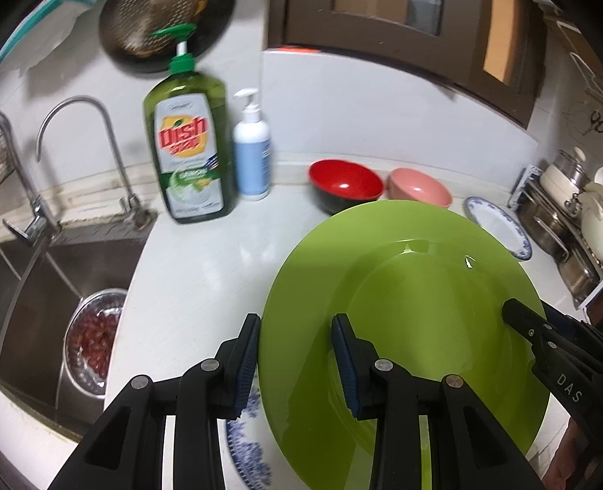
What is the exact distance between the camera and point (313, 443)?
0.257 feet

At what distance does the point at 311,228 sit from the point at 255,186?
4.41 inches

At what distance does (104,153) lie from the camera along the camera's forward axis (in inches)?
12.77

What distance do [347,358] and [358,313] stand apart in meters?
0.052

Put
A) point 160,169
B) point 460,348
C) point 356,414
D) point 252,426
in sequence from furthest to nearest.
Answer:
point 160,169 → point 252,426 → point 460,348 → point 356,414

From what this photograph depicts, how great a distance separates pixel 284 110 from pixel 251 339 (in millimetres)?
367

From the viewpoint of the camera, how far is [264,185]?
379mm

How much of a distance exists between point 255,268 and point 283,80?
11.39 inches

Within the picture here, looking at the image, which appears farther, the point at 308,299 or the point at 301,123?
the point at 301,123

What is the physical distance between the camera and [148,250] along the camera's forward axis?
0.299 meters

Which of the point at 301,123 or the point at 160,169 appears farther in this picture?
the point at 301,123

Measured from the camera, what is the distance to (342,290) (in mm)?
133

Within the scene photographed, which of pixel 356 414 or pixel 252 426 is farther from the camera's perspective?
pixel 252 426

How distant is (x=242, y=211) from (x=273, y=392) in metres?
0.317

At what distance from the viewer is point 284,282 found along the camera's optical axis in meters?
0.125

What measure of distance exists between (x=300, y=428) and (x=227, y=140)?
0.322m

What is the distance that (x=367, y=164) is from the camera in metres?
0.436

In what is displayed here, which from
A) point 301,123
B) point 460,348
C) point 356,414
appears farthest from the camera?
point 301,123

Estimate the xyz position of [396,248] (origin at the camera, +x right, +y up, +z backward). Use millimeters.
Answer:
(65, -2, -157)

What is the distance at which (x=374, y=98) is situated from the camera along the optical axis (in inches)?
13.66

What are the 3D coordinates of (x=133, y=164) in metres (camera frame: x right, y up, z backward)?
(-0.316, 0.159, -0.359)

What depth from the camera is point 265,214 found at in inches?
14.66

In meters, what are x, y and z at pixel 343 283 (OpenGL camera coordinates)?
(0.024, -0.022, -0.135)
